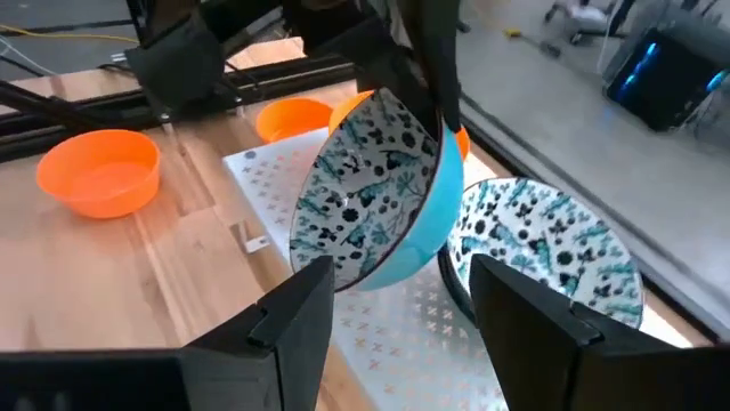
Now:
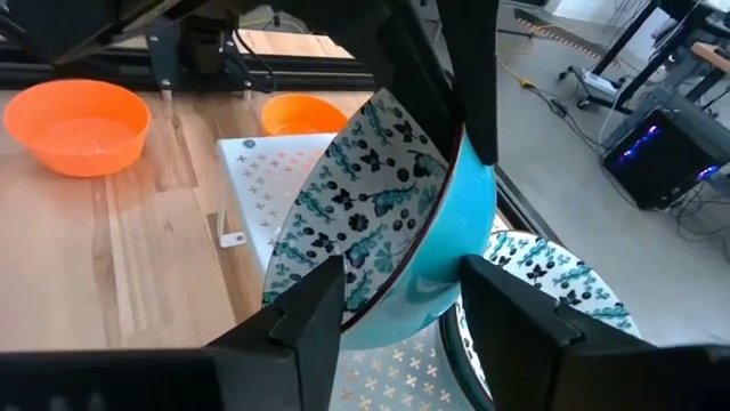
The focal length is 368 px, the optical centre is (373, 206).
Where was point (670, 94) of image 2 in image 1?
[663, 8]
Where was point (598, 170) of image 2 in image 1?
[602, 103]
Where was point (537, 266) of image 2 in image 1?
[523, 205]
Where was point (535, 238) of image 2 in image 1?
[515, 180]
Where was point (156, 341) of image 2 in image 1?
hidden
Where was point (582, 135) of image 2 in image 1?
[579, 71]
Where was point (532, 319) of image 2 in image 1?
on the gripper
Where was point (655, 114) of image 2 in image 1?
[651, 33]
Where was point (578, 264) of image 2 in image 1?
[558, 194]
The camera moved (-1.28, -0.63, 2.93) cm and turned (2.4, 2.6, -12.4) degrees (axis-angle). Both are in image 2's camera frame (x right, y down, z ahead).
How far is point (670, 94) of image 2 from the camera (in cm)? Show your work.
In image 1: (663, 8)
Lens distortion: small
Without the rotation = (663, 8) rotated by (-2.4, -2.6, 12.4) degrees = (664, 95)
Shift in x = 664 − 670 = -6 px, too small to triangulate
Depth ≈ 239.9 cm
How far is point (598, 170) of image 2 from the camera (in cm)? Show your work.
In image 1: (602, 103)
Lens distortion: small
Without the rotation = (602, 103) rotated by (-2.4, -2.6, 12.4) degrees = (592, 170)
Shift in x = 592 − 598 = -6 px, too small to triangulate
Depth ≈ 259.6 cm
